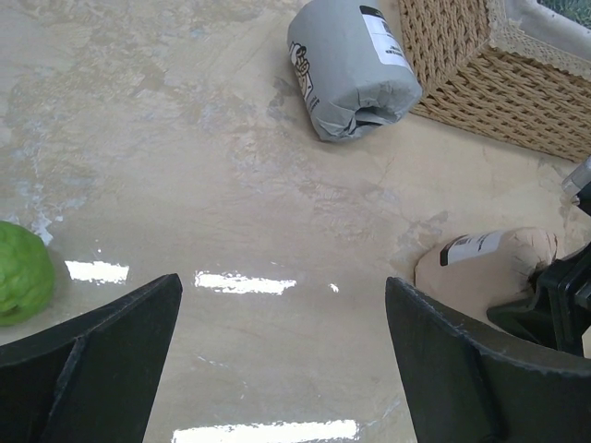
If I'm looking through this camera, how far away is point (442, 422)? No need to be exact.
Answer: roughly 9 centimeters
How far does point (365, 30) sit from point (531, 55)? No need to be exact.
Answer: roughly 18 centimeters
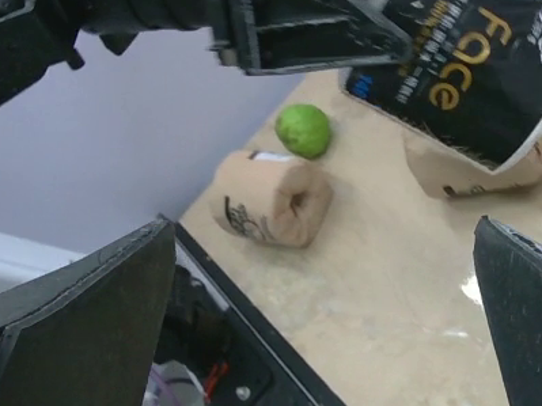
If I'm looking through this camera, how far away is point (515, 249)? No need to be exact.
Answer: roughly 11 centimeters
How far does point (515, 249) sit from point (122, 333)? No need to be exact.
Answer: roughly 9 centimeters
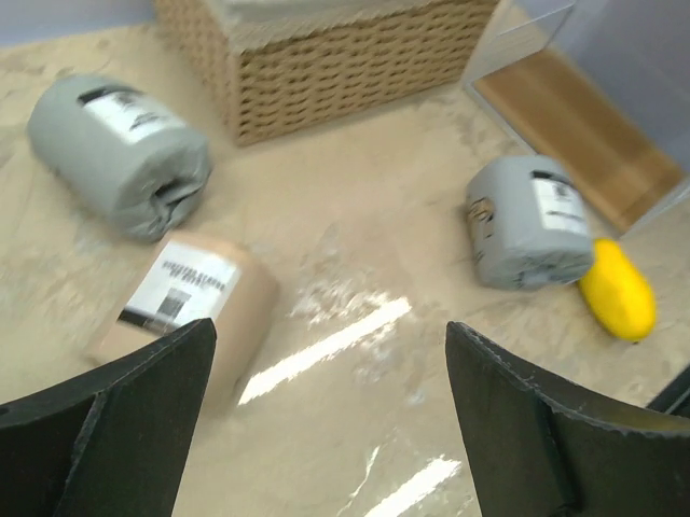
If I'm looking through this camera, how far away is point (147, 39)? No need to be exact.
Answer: roughly 52 centimeters
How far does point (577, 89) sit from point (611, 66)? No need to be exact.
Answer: roughly 7 centimeters
